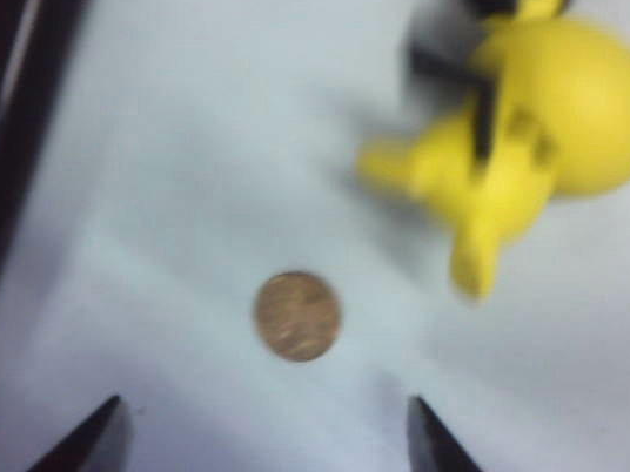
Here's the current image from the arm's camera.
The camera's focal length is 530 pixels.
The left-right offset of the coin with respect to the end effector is 5 millimeters right.
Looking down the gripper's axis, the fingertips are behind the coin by 26 millimeters.
